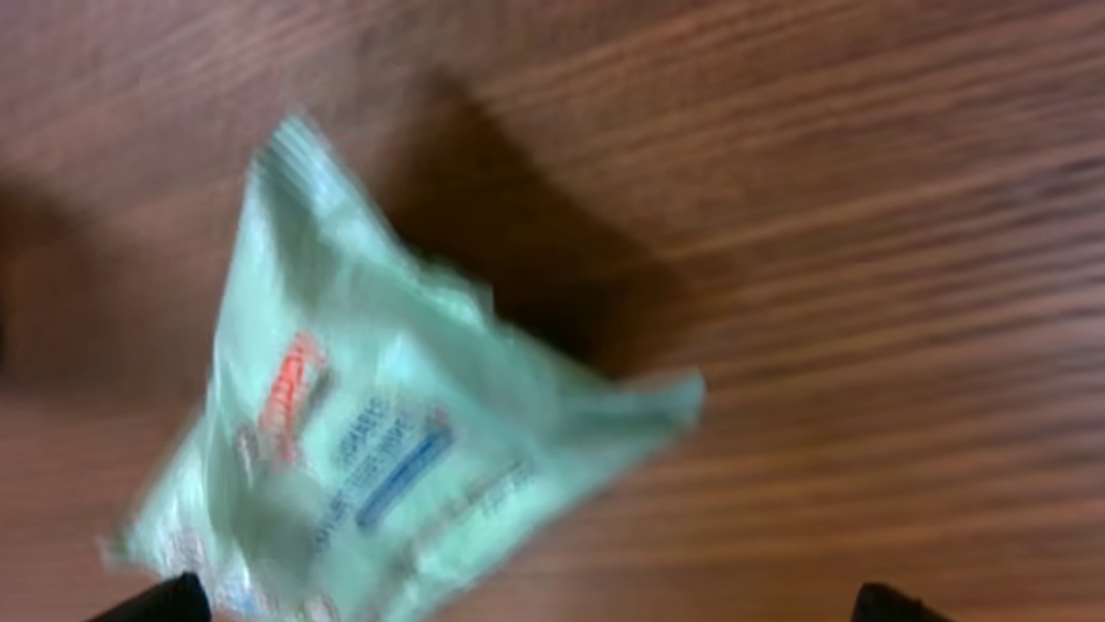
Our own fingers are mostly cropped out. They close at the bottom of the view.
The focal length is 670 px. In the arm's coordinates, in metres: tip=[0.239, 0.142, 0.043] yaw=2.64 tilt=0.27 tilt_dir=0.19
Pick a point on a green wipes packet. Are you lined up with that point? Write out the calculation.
Green wipes packet: at (403, 434)
Where the gripper would land: (558, 487)
Gap right in the picture ≈ -0.027 m
Gap up in the picture ≈ 0.009 m
Picture right, in the arm's axes = (cos(yaw), sin(yaw)) = (cos(2.64), sin(2.64)) = (-0.877, 0.481)
Picture up, in the arm's axes = (-sin(yaw), cos(yaw)) = (-0.481, -0.877)
Move = gap right × picture right + gap up × picture up = -0.027 × (-0.877, 0.481) + 0.009 × (-0.481, -0.877) = (0.019, -0.021) m
Goal = tip + move = (0.239, 0.142) + (0.019, -0.021) = (0.258, 0.121) m
Length of the move = √(0.019² + (-0.021)²) = 0.028 m
Lined up (within 0.02 m)? 0.028 ≥ 0.02, so no
